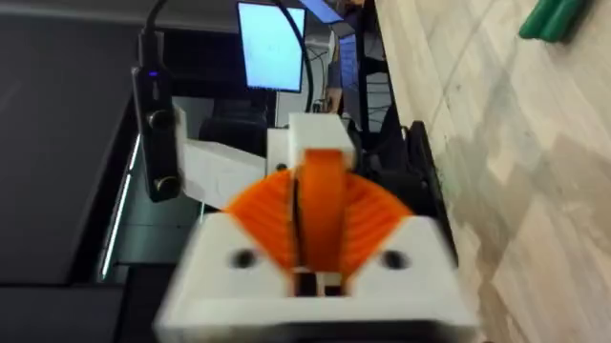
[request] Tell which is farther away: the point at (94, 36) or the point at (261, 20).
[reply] point at (94, 36)
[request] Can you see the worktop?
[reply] Yes.
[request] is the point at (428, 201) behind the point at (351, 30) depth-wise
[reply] No.
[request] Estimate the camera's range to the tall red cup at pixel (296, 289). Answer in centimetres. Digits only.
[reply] No tall red cup visible.
